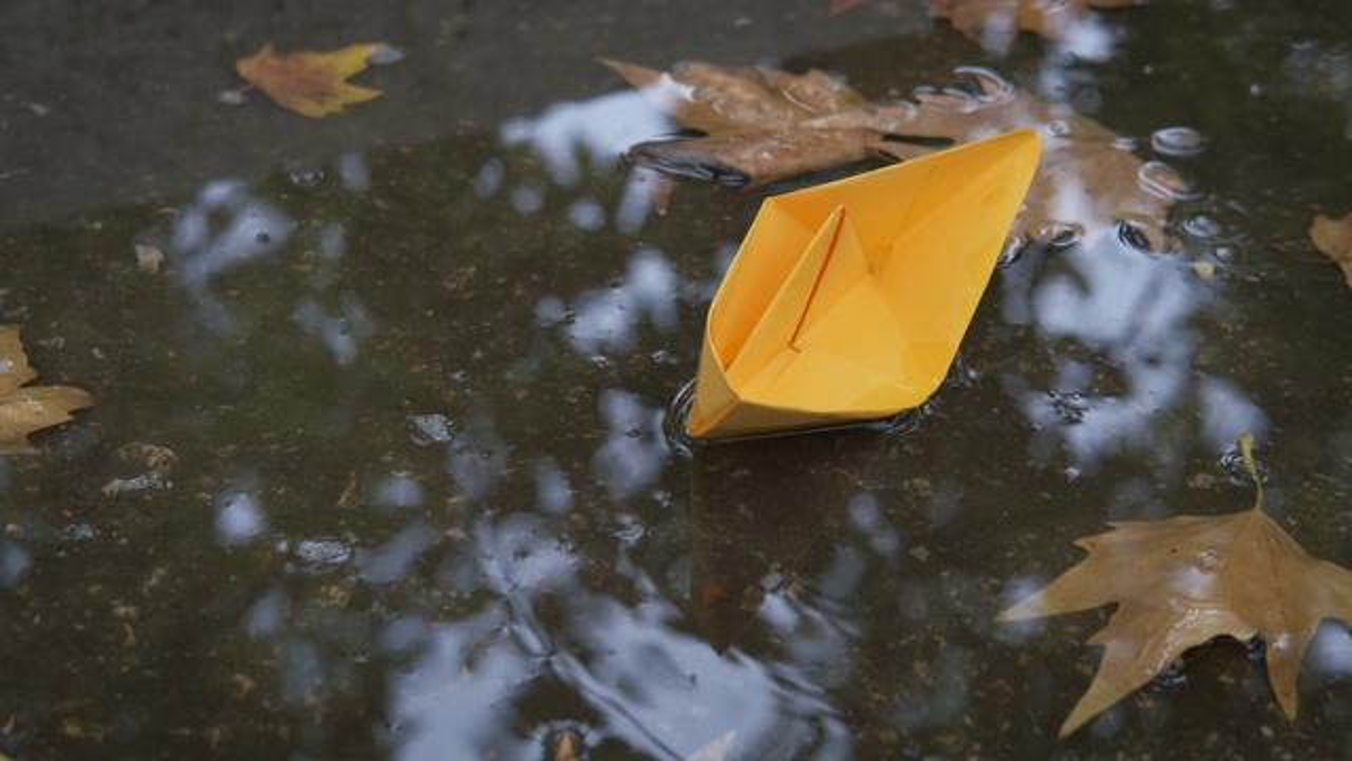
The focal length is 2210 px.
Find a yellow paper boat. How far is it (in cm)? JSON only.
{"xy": [856, 290], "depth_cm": 90.0}
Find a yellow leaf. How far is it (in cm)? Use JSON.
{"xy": [309, 77], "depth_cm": 107.8}
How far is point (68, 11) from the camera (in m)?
1.12
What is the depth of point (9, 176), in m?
1.01
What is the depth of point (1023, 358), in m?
0.93
